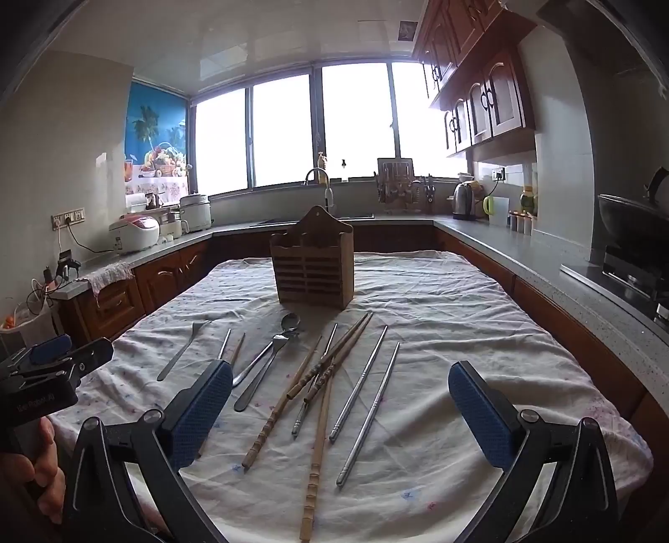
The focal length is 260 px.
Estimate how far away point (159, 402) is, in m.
0.234
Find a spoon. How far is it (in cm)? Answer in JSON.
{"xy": [291, 321], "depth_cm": 41.9}
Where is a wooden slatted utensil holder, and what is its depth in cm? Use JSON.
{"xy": [312, 257], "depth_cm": 46.3}
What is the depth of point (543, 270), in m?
0.453
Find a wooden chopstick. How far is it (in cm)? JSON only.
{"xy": [249, 459], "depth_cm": 17.9}
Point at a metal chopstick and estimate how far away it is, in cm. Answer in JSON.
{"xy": [354, 453], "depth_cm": 18.9}
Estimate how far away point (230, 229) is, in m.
1.674
